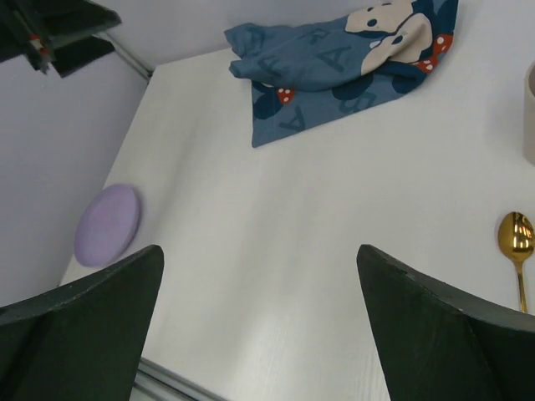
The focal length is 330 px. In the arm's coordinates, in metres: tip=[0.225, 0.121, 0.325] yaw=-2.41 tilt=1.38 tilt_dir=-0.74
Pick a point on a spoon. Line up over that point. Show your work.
Spoon: pixel (515, 231)
Where the gripper would land: (386, 326)
Offset right in the picture ≈ 0.155 m
Offset up in the picture ≈ 0.085 m
Picture right, in the arm's axes = (cos(yaw), sin(yaw)) = (cos(-2.41), sin(-2.41)) = (-0.744, -0.668)
Picture up, in the arm's axes = (-sin(yaw), cos(yaw)) = (0.668, -0.744)
Move = offset right × picture right + offset up × picture up = 0.155 × (-0.744, -0.668) + 0.085 × (0.668, -0.744) = (-0.059, -0.167) m
Target = tip + move = (0.225, 0.121) + (-0.059, -0.167) = (0.166, -0.046) m
Length of the move = √((-0.059)² + (-0.167)²) = 0.177 m
Lined up already (within 0.02 m)? 0.177 ≥ 0.02, so no
